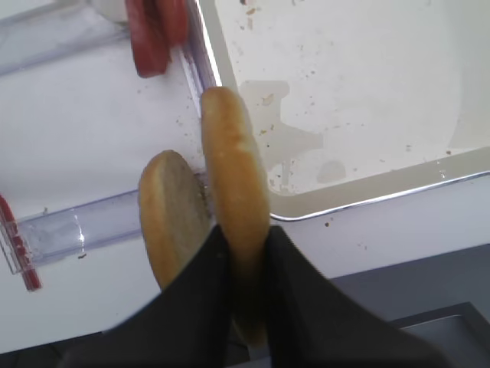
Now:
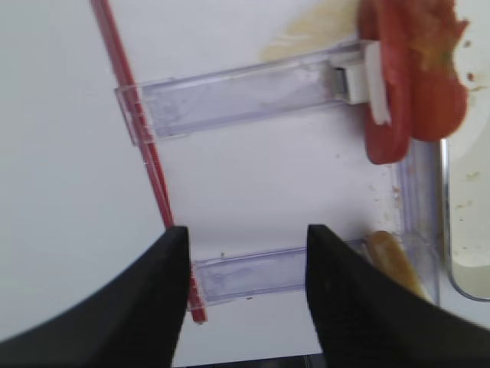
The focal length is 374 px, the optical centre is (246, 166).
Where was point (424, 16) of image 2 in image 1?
out of view
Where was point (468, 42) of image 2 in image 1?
out of view
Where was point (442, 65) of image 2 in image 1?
out of view
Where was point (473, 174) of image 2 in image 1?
[266, 98]
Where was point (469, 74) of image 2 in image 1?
[238, 1]
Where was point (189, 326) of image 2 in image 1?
[22, 295]
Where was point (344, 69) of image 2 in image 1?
out of view
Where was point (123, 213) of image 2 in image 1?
out of view
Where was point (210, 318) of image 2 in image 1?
[45, 284]
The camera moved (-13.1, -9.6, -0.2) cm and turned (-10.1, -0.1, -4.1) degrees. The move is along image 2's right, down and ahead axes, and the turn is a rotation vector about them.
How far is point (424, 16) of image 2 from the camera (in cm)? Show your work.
Same point in image 1: out of view, so can't triangulate
Depth ≈ 18.0 cm
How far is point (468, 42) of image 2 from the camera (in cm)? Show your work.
Same point in image 1: out of view, so can't triangulate
Depth ≈ 22.3 cm
